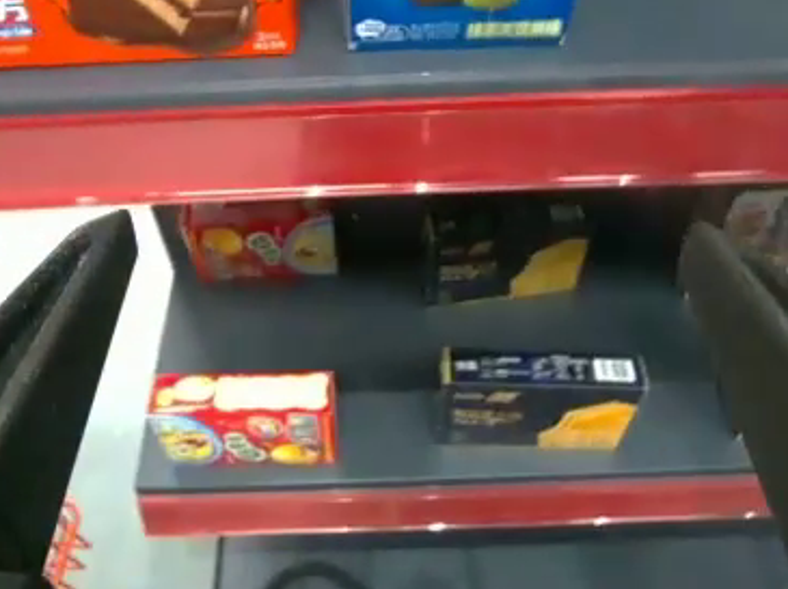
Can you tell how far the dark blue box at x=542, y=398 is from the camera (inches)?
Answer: 22.9 inches.
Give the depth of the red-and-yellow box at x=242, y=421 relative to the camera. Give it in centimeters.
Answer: 57.8 centimeters.
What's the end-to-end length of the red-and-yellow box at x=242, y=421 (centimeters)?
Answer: 14.9 centimeters.
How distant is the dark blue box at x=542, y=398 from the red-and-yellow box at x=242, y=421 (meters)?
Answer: 0.245 meters.
